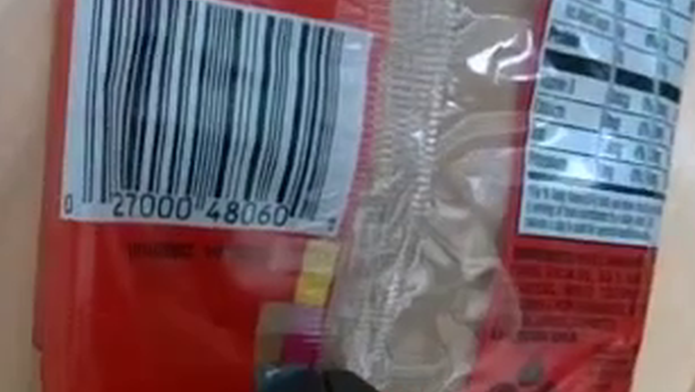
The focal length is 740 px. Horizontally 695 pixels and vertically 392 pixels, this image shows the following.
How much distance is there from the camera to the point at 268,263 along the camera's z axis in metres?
0.099

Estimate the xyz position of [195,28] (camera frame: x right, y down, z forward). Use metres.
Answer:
(-0.019, -0.021, 0.093)

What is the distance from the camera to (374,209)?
0.352ft

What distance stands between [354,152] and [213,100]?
0.071 feet

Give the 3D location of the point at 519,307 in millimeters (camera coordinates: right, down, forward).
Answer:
(27, 18, 119)

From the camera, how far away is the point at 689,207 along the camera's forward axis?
0.475 ft

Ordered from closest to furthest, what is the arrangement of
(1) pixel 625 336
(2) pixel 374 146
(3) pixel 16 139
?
(3) pixel 16 139 → (2) pixel 374 146 → (1) pixel 625 336

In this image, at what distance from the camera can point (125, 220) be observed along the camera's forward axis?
0.089 meters

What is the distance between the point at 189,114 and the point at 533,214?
57mm

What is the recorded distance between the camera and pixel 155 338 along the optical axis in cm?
9.1

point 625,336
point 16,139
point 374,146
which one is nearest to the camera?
point 16,139

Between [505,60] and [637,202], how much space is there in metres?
0.035

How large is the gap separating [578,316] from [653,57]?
4.5 centimetres

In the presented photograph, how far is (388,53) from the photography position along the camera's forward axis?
0.108 metres

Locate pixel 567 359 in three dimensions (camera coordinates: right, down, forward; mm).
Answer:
(36, 27, 123)

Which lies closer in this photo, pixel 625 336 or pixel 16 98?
pixel 16 98

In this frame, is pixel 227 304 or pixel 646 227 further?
pixel 646 227

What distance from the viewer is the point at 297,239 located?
10.1 centimetres

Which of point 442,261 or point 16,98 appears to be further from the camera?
point 442,261

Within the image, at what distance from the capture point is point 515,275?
0.387 ft

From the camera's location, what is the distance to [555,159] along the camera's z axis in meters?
0.120

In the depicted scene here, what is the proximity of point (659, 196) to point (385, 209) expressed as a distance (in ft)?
0.173
